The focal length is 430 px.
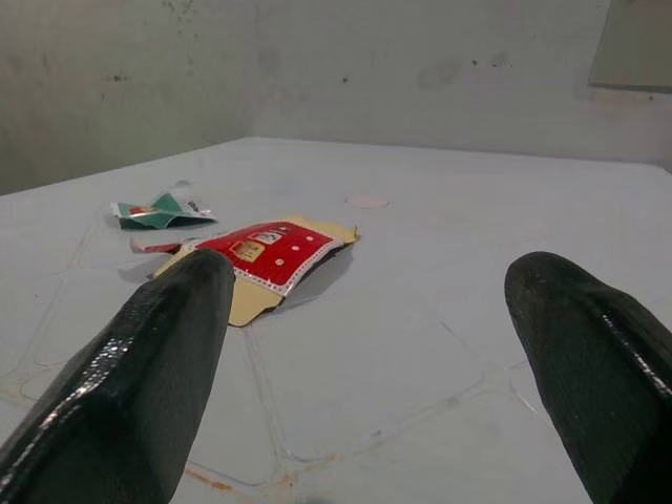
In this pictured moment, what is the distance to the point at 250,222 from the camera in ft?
1.327

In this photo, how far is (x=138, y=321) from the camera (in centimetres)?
6.6

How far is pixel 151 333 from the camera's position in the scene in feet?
0.211

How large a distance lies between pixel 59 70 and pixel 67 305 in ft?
3.383

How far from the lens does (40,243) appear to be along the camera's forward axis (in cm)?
35.5

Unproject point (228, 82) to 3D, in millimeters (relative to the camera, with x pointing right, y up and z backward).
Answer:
(-228, 351, -908)

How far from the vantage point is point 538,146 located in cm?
83.8

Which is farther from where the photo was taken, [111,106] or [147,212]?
[111,106]

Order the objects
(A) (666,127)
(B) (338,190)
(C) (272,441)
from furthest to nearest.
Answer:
(A) (666,127)
(B) (338,190)
(C) (272,441)

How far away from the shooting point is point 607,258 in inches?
13.68

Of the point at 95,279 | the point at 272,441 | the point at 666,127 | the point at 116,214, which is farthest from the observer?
the point at 666,127

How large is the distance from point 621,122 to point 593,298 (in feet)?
2.924

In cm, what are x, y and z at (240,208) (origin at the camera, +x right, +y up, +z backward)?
(-9.8, 3.9, -44.6)

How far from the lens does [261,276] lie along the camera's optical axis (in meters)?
0.275

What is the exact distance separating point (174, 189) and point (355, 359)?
29.5 cm

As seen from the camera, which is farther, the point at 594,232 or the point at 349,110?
the point at 349,110

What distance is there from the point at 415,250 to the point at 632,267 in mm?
171

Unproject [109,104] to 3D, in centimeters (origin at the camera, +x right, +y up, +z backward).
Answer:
(-54.0, 33.9, -101.4)

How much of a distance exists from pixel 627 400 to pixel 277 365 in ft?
0.550

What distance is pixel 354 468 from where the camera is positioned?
6.16 inches

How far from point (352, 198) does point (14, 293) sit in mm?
319

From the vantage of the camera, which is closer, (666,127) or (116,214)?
(116,214)

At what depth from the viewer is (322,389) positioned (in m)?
0.196
